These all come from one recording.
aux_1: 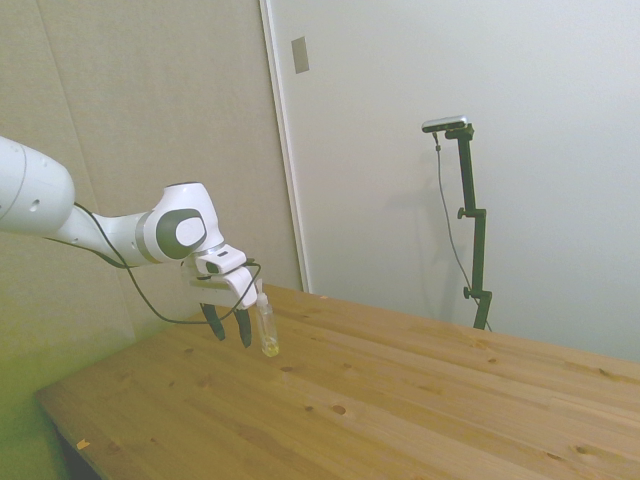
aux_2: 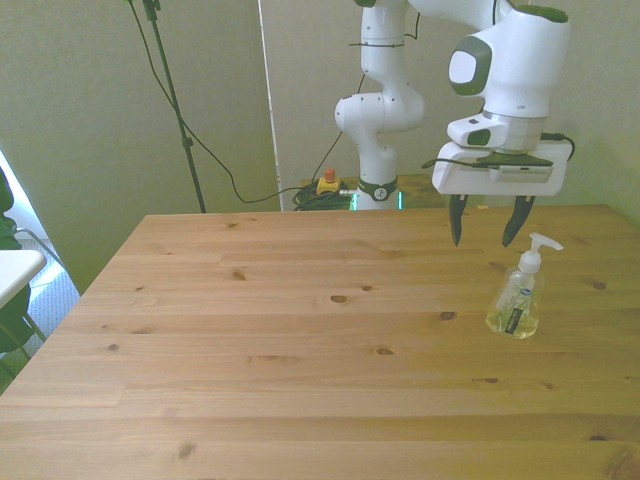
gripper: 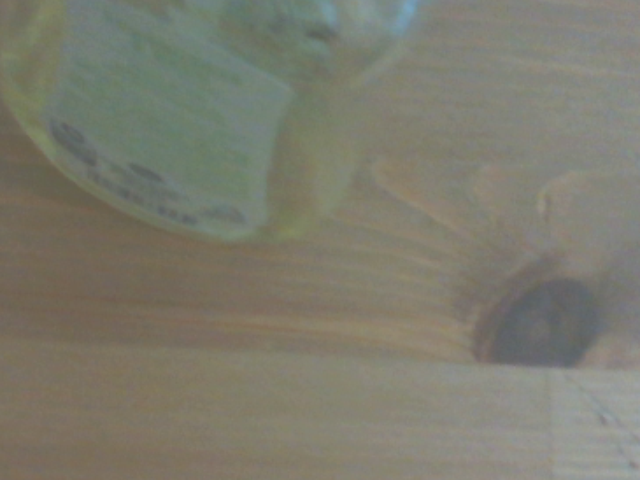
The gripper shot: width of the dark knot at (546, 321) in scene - 2 cm
